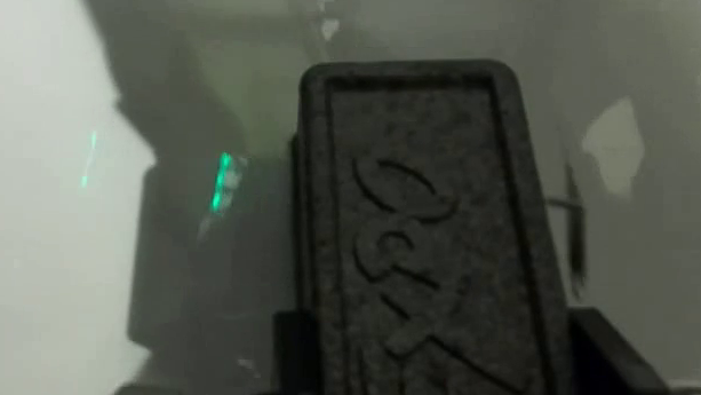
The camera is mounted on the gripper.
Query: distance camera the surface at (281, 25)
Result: roughly 0.236 m
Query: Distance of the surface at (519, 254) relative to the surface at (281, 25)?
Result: roughly 0.107 m
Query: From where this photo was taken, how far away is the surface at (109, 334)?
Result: roughly 0.192 m
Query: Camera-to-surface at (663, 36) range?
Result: roughly 0.245 m
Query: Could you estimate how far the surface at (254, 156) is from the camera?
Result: roughly 0.217 m
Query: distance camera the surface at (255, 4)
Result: roughly 0.239 m
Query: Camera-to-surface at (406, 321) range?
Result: roughly 0.152 m
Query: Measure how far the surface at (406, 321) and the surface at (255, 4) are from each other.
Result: roughly 0.121 m
